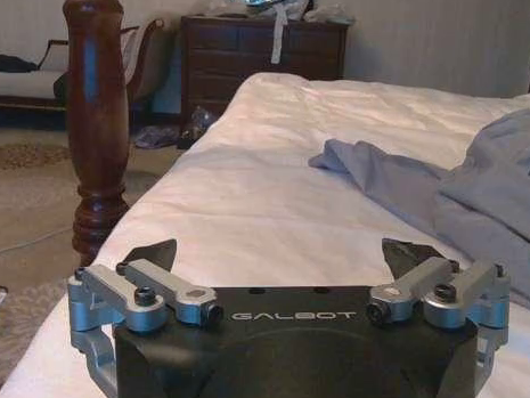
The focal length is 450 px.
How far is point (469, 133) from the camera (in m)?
0.919
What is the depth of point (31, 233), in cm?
172.8
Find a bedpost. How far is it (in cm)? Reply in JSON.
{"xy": [92, 10], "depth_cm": 67.1}
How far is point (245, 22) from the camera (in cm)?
312.1
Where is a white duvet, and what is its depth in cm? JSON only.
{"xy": [255, 218], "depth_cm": 40.8}
